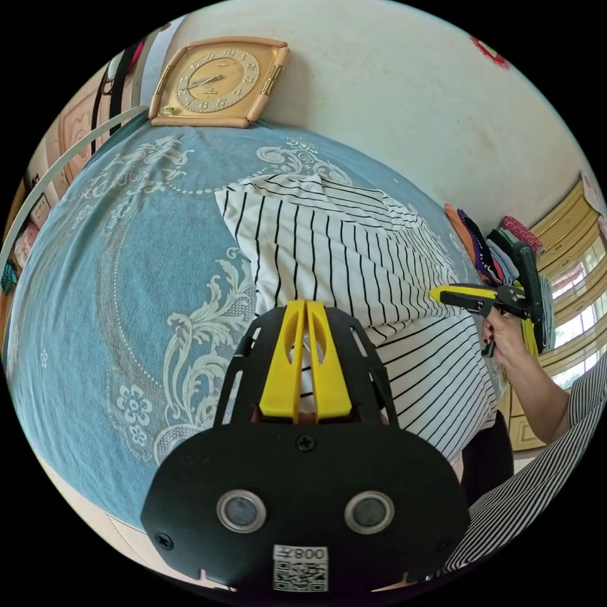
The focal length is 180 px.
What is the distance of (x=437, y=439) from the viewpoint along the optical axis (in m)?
0.29

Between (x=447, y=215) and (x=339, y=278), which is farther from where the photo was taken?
(x=447, y=215)

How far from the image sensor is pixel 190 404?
18.5 centimetres

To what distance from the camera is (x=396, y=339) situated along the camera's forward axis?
34.0cm

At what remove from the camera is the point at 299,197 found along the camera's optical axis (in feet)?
1.34

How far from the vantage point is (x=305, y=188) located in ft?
1.41

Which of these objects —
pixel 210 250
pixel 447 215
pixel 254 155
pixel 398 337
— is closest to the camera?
pixel 210 250

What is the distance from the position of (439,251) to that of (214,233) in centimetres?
82.0

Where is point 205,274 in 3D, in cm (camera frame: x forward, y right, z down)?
(25.9, -16.2, -5.6)

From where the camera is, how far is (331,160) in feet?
1.90

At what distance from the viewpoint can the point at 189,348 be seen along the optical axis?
212 mm

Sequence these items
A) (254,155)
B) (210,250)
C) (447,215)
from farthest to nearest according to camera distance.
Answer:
(447,215) > (254,155) > (210,250)

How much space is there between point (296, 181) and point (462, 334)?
73.2 cm

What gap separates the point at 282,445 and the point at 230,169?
22.55 inches

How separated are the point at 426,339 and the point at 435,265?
0.35m

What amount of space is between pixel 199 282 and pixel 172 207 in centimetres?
20.9

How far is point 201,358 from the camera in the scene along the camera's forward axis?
0.21 metres

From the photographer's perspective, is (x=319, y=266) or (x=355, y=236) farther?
(x=355, y=236)

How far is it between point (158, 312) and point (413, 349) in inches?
19.16

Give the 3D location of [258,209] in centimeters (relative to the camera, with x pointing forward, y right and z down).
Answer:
(31.7, -9.5, -19.8)

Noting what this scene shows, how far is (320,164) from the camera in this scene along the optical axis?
0.54 metres

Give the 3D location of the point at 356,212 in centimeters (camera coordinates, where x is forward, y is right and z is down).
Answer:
(47.7, 15.2, -28.7)

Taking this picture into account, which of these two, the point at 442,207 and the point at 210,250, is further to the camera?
the point at 442,207
